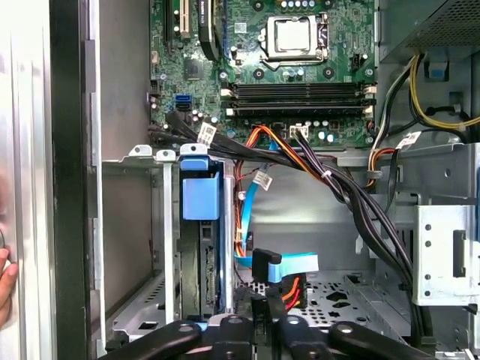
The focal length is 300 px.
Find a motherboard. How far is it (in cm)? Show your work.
Position in the image: (287, 67)
Endpoints: (151, 74), (375, 74)
Apparent size = 375 - 151 = 224 px
Real size ≈ 24.3 cm
Distance = focal length · real size / apparent size = 300 · 24.3 / 224 = 32.5 cm
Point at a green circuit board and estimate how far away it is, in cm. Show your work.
Position in the image: (182, 71)
Endpoints: (151, 74), (375, 74)
Apparent size = 375 - 151 = 224 px
Real size ≈ 24.3 cm
Distance = focal length · real size / apparent size = 300 · 24.3 / 224 = 32.5 cm
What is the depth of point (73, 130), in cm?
17.3
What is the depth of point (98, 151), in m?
0.178
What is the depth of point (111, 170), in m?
0.241
